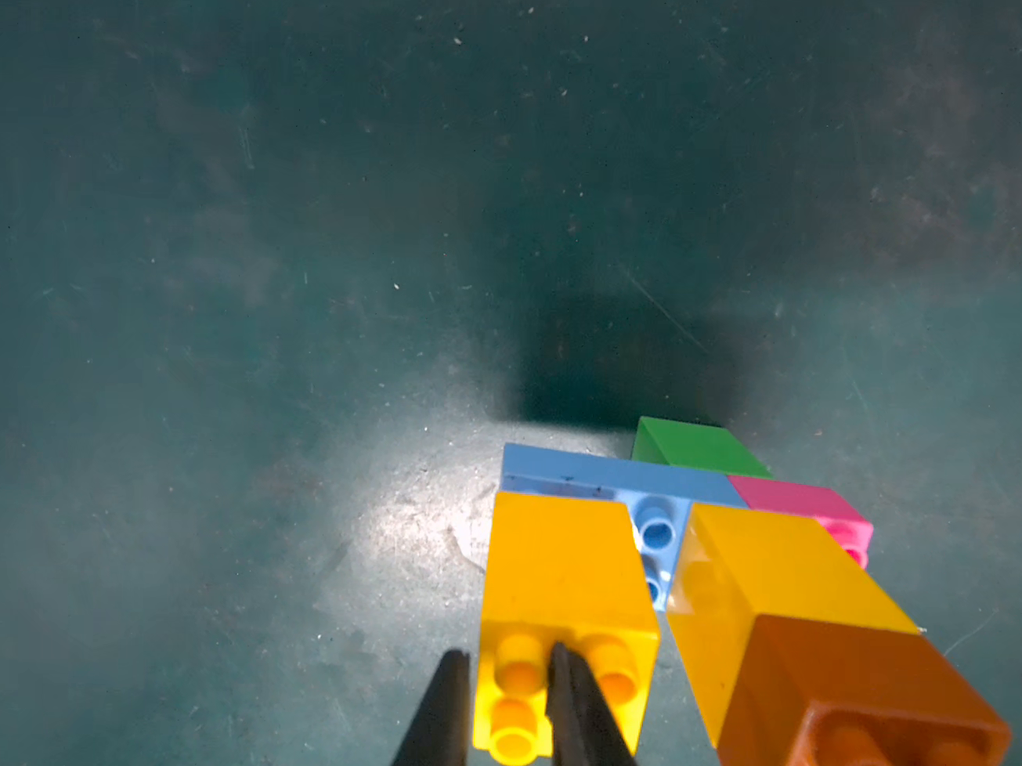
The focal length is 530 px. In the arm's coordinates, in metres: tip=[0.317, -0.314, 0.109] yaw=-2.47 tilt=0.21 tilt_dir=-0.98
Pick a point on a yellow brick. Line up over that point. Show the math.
Yellow brick: pixel (561, 558)
Where the gripper would land: (513, 689)
Offset right in the image: about 0.010 m
Offset up in the image: about 0.015 m
Image right, in the arm's axes = (cos(yaw), sin(yaw)) = (cos(-2.47), sin(-2.47)) = (-0.783, -0.622)
Image up, in the arm's axes = (-sin(yaw), cos(yaw)) = (0.622, -0.783)
Move = offset right * image right + offset up * image up = 0.010 * (-0.783, -0.622) + 0.015 * (0.622, -0.783) = (0.001, -0.018) m
Target = tip + move = (0.317, -0.314) + (0.001, -0.018) = (0.318, -0.332) m
Distance to move = sqrt(0.001^2 + (-0.018)^2) = 0.018 m
Lined up before moving (within 0.02 m)? 0.018 < 0.02, so yes
